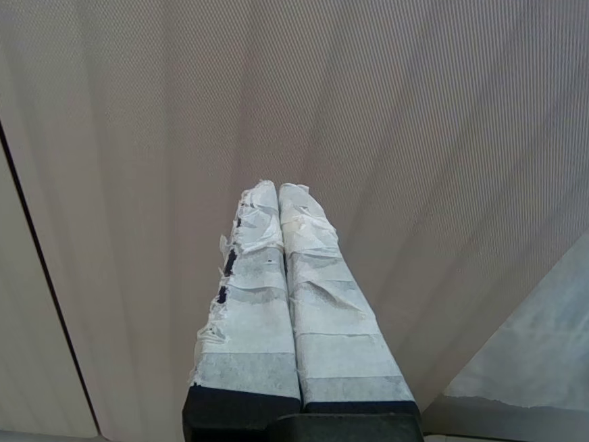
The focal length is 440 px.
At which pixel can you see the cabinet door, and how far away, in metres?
(145,111), 0.235 metres

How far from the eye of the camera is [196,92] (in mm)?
229

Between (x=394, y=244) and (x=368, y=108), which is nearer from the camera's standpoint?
(x=368, y=108)

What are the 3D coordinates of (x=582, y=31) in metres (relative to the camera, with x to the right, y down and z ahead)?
(0.134, -0.089, 0.221)

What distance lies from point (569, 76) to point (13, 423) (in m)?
0.710

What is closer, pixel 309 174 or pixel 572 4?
pixel 572 4

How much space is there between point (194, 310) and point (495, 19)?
11.54 inches

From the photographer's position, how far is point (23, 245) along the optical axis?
12.02 inches

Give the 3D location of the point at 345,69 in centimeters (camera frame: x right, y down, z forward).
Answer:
(2.5, -7.7, 22.6)

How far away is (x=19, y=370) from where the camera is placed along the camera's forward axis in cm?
44.3

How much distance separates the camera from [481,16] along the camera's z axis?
0.696ft

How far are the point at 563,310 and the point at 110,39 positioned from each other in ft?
1.374

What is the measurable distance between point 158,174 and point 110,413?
1.313 ft

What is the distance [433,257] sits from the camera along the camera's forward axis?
0.328 meters

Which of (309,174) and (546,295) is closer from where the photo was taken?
(309,174)

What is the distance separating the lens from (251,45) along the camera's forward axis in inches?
8.41

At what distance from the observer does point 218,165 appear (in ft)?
0.865

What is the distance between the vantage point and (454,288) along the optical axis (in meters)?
0.355
